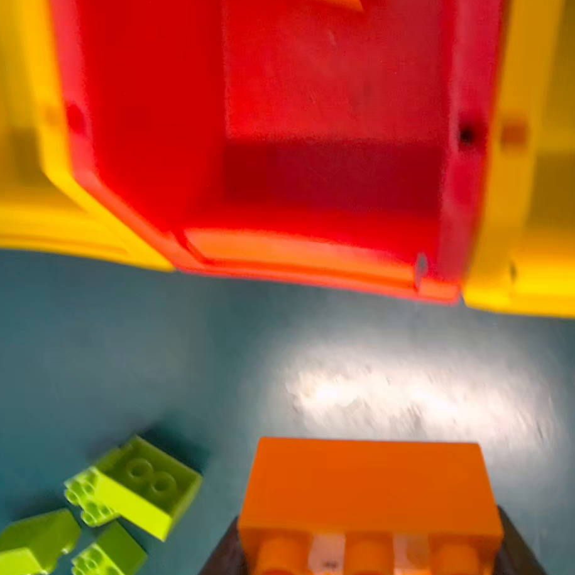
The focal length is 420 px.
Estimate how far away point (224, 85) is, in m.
0.18
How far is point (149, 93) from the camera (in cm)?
13.8
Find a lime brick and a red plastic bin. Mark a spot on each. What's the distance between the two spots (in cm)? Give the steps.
Lime brick: pixel (22, 553), depth: about 27.7 cm
Red plastic bin: pixel (278, 122), depth: about 18.1 cm
Gap across the image: about 29.3 cm
Depth gap = 27.7 - 18.1 = 9.6 cm
Total distance = sqrt(gap across the image^2 + depth gap^2) = sqrt(29.3^2 + 9.6^2) = 30.8 cm
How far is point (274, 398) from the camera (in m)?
0.23
